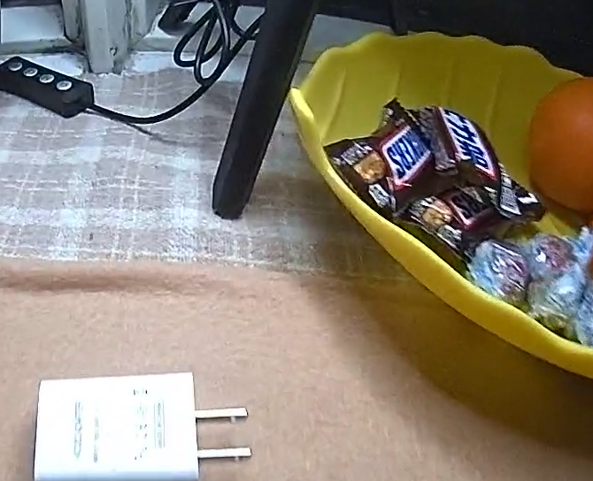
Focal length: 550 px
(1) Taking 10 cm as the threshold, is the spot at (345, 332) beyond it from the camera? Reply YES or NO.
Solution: YES.
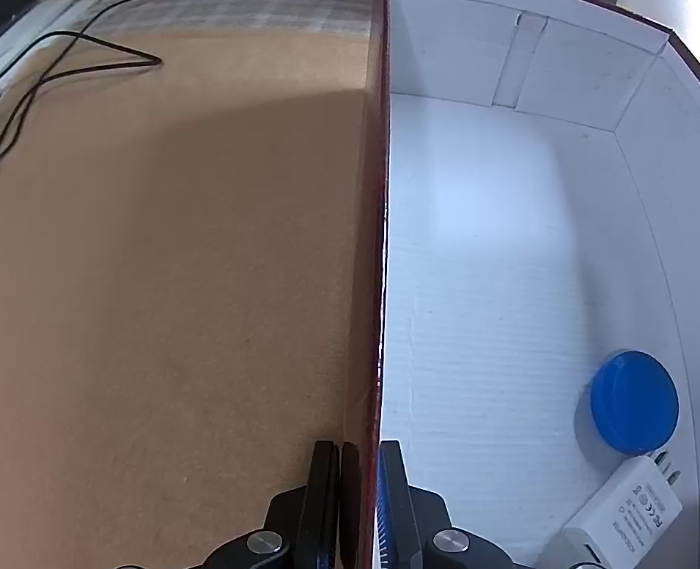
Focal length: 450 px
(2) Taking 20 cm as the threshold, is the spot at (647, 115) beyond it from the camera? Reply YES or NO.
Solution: YES.
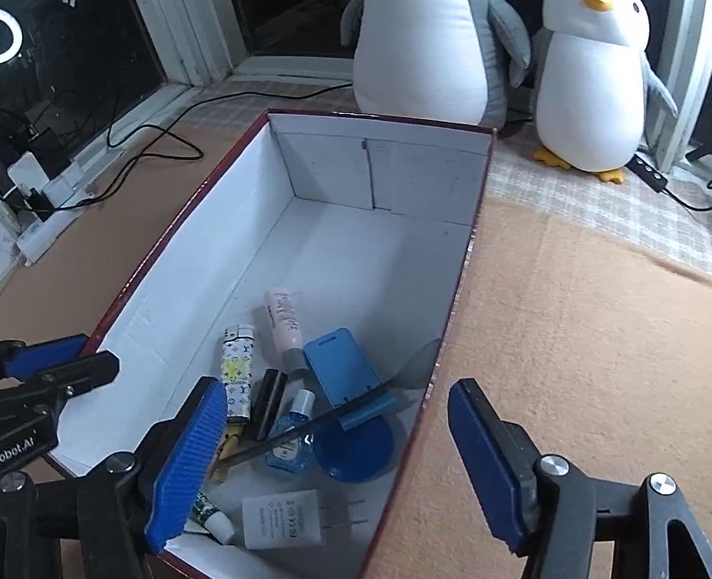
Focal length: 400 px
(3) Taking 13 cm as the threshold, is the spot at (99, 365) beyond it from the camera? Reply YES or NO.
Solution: YES.
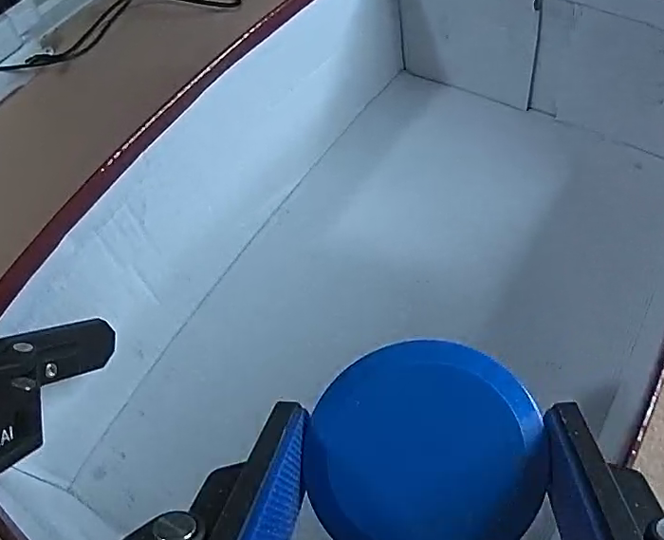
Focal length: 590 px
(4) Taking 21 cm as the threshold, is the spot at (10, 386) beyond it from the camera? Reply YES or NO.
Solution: NO.
